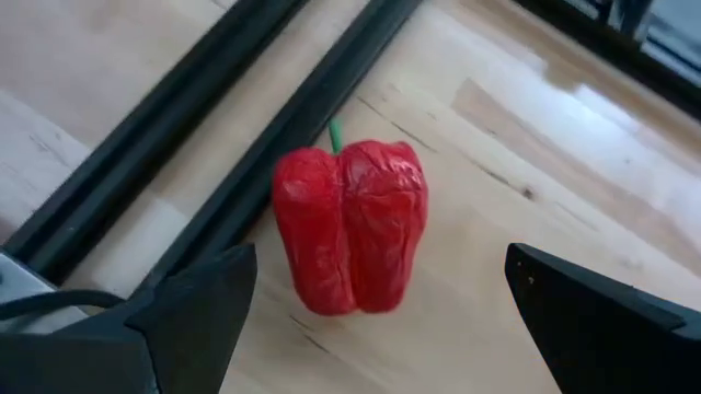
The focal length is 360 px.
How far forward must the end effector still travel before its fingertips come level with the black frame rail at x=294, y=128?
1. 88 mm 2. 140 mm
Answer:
1
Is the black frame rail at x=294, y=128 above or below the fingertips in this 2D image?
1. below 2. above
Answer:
2
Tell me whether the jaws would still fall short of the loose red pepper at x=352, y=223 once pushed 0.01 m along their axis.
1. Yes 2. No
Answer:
1
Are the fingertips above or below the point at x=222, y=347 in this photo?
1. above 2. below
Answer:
1
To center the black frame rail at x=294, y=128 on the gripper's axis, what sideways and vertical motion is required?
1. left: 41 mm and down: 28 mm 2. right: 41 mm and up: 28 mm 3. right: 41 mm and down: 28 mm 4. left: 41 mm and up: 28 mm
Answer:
4
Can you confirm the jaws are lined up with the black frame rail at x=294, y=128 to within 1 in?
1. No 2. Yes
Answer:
1
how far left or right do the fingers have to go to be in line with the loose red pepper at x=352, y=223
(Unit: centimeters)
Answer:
Left: 1.0 cm.
